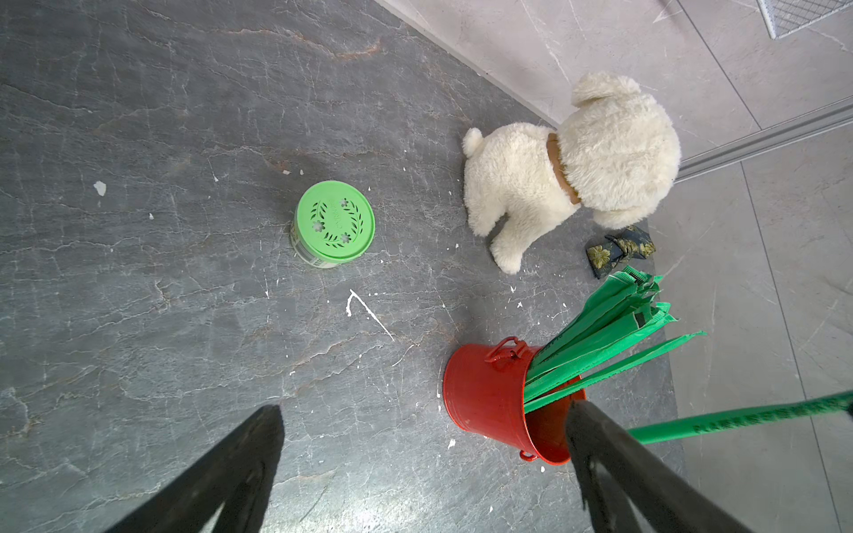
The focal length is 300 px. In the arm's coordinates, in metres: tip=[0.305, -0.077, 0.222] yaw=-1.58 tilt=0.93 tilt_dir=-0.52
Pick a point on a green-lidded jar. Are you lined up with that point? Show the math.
Green-lidded jar: at (333, 228)
Going straight down, the gripper lands at: (298, 382)
Gap right in the image ≈ 0.004 m
Gap up in the image ≈ 0.116 m
Image right, in the arm's axes = (cos(yaw), sin(yaw)) = (cos(-1.58), sin(-1.58)) = (-0.009, -1.000)
Image up, in the arm's axes = (-sin(yaw), cos(yaw)) = (1.000, -0.009)
Move = gap right · image right + gap up · image up = 0.004 · (-0.009, -1.000) + 0.116 · (1.000, -0.009) = (0.116, -0.005) m
New position = tip + move = (0.305, -0.077) + (0.116, -0.005) = (0.421, -0.082) m
Length of the move = √(0.116² + (-0.005)²) = 0.116 m
Lined up (within 0.02 m)? 0.116 ≥ 0.02, so no
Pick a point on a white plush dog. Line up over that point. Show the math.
White plush dog: at (614, 152)
Going straight down, the gripper lands at: (298, 382)
Gap right in the image ≈ 0.236 m
Gap up in the image ≈ 0.196 m
Image right, in the arm's axes = (cos(yaw), sin(yaw)) = (cos(-1.58), sin(-1.58)) = (-0.009, -1.000)
Image up, in the arm's axes = (-sin(yaw), cos(yaw)) = (1.000, -0.009)
Move = gap right · image right + gap up · image up = 0.236 · (-0.009, -1.000) + 0.196 · (1.000, -0.009) = (0.194, -0.238) m
New position = tip + move = (0.305, -0.077) + (0.194, -0.238) = (0.499, -0.315) m
Length of the move = √(0.194² + (-0.238)²) = 0.307 m
Lined up before the move (within 0.02 m)? 0.307 ≥ 0.02, so no
